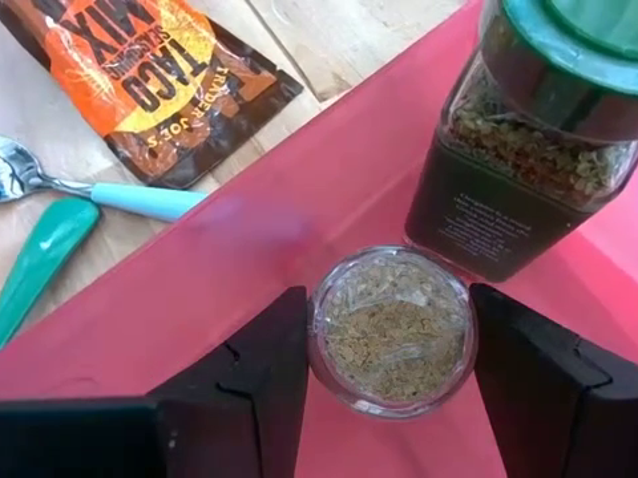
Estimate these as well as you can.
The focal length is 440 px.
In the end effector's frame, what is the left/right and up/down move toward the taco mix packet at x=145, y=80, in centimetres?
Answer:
Shift 10.2 centimetres to the left and 5.3 centimetres up.
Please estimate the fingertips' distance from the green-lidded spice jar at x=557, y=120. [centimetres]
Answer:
Close to 5.7 centimetres.
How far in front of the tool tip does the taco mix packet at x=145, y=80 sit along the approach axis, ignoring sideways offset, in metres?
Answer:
It's 0.103 metres.
